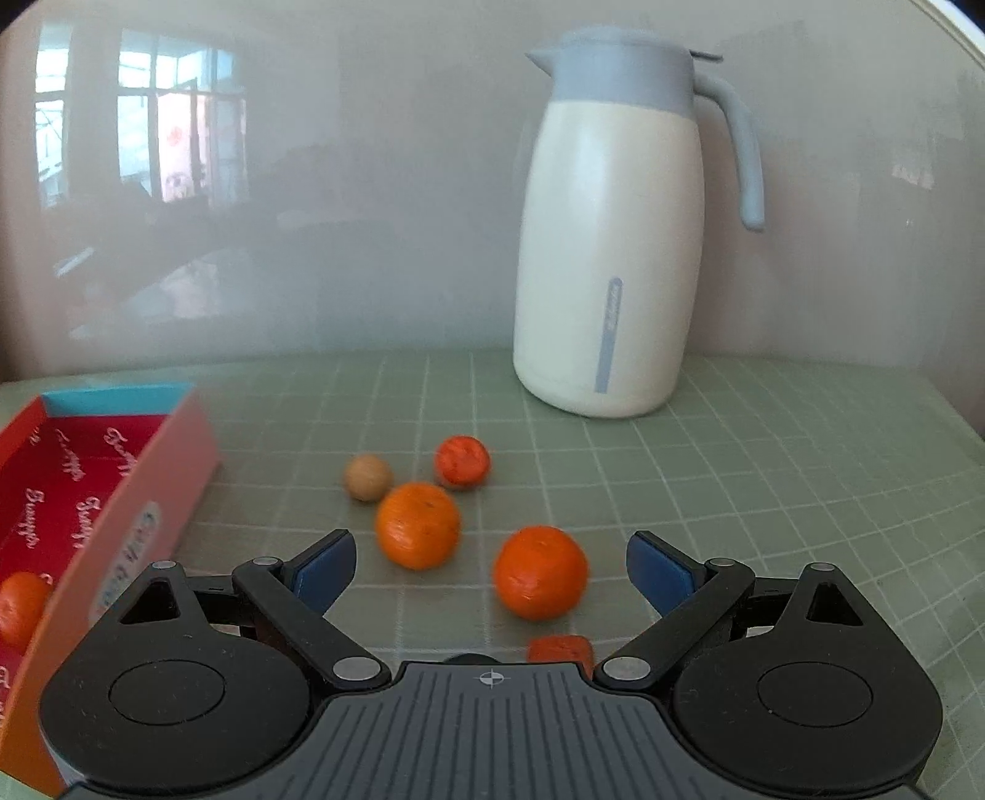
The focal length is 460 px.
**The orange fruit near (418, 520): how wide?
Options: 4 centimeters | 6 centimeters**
4 centimeters

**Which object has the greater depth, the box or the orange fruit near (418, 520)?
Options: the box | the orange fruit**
the box

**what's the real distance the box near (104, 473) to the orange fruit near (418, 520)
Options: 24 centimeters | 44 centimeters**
24 centimeters

